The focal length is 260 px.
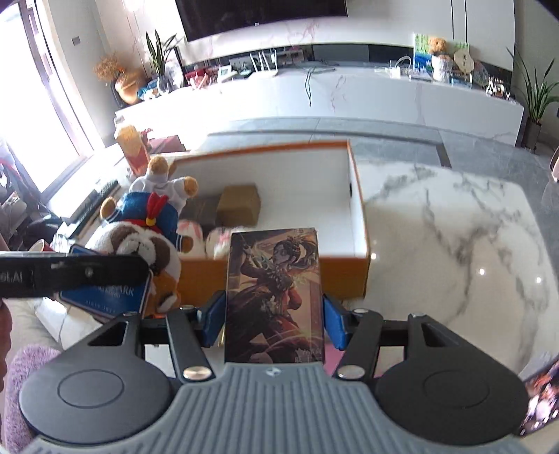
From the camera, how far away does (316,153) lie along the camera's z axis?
1.230 ft

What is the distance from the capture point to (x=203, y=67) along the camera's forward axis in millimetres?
1760

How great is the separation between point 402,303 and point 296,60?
177.8 centimetres

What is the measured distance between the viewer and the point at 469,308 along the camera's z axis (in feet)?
0.866

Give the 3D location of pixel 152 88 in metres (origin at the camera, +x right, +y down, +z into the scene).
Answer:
(-1.056, -1.272, 1.818)

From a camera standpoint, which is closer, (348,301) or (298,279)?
(298,279)

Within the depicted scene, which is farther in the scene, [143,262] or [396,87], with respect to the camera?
[396,87]

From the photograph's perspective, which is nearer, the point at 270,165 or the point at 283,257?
the point at 283,257

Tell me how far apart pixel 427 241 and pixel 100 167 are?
2393 millimetres

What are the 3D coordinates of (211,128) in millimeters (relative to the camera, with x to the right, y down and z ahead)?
(-472, -790, 1784)

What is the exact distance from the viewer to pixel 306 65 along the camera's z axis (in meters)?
1.522

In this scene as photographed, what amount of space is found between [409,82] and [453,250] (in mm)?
1355

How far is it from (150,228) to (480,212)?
49.2cm

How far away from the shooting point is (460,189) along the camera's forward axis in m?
0.406

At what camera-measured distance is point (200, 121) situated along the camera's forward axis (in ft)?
6.128

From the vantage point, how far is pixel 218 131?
5.624 ft

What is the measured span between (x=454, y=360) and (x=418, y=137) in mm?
1551

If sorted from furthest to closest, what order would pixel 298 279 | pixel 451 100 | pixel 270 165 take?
pixel 451 100 → pixel 270 165 → pixel 298 279

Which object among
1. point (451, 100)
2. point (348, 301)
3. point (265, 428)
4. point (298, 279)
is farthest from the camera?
point (451, 100)

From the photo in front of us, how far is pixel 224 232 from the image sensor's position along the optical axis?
359 mm

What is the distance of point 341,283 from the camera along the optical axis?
24.9 cm

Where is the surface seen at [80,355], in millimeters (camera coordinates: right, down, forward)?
(-54, 33, 52)

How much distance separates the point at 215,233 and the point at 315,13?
159.8 centimetres
